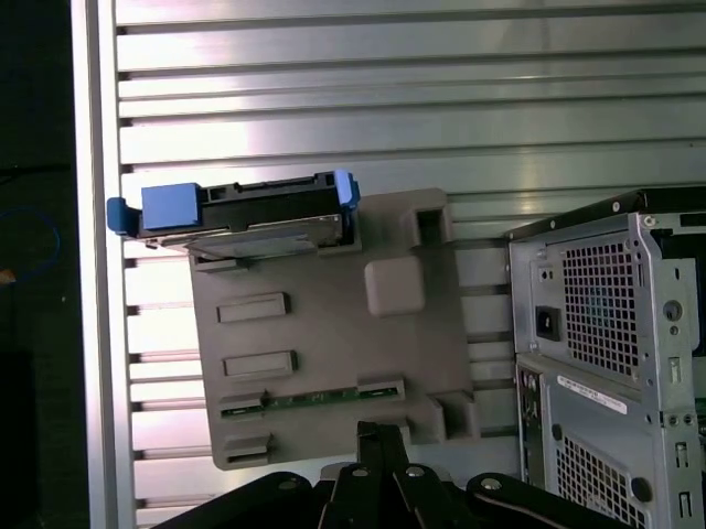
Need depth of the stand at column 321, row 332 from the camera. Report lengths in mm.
356
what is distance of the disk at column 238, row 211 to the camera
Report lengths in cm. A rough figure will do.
21
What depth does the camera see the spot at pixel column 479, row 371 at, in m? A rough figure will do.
0.37
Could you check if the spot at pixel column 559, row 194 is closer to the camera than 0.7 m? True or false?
True.
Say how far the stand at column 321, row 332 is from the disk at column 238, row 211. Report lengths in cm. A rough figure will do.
17
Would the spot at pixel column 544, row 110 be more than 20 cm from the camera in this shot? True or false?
True.
